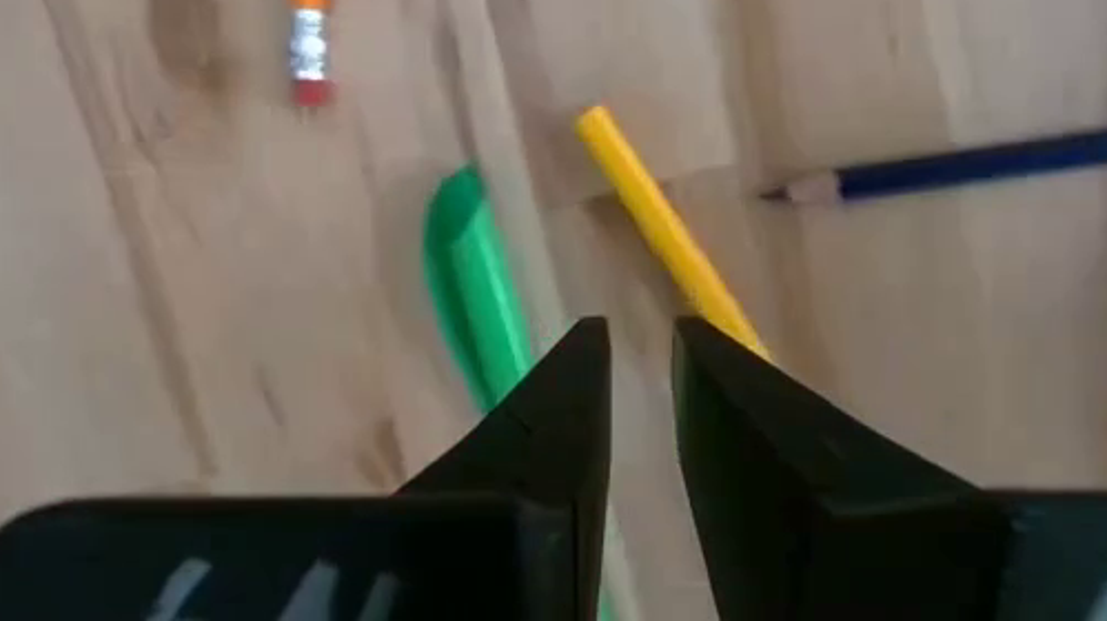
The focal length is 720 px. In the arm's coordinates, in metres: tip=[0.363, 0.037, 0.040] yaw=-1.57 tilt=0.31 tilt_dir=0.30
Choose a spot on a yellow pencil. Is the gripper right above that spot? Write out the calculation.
Yellow pencil: at (646, 202)
Spot straight below the gripper: (649, 293)
Gap right in the picture ≈ -0.001 m
Gap up in the picture ≈ 0.020 m
Picture right, in the arm's axes = (cos(yaw), sin(yaw)) = (cos(-1.57), sin(-1.57)) = (0.001, -1.000)
Picture up, in the arm's axes = (-sin(yaw), cos(yaw)) = (1.000, 0.001)
Move = gap right × picture right + gap up × picture up = -0.001 × (0.001, -1.000) + 0.020 × (1.000, 0.001) = (0.020, 0.001) m
New position = tip + move = (0.363, 0.037) + (0.020, 0.001) = (0.383, 0.038) m
Length of the move = √(0.020² + 0.001²) = 0.02002 m
Lined up (within 0.02 m)? 0.02002 ≥ 0.02, so no
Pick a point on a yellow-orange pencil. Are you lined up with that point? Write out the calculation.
Yellow-orange pencil: at (316, 65)
Spot straight below the gripper: (649, 293)
Gap right in the picture ≈ -0.070 m
Gap up in the picture ≈ 0.049 m
Picture right, in the arm's axes = (cos(yaw), sin(yaw)) = (cos(-1.57), sin(-1.57)) = (0.001, -1.000)
Picture up, in the arm's axes = (-sin(yaw), cos(yaw)) = (1.000, 0.001)
Move = gap right × picture right + gap up × picture up = -0.070 × (0.001, -1.000) + 0.049 × (1.000, 0.001) = (0.049, 0.070) m
New position = tip + move = (0.363, 0.037) + (0.049, 0.070) = (0.412, 0.107) m
Length of the move = √(0.049² + 0.070²) = 0.085 m
Lined up (within 0.02 m)? 0.085 ≥ 0.02, so no
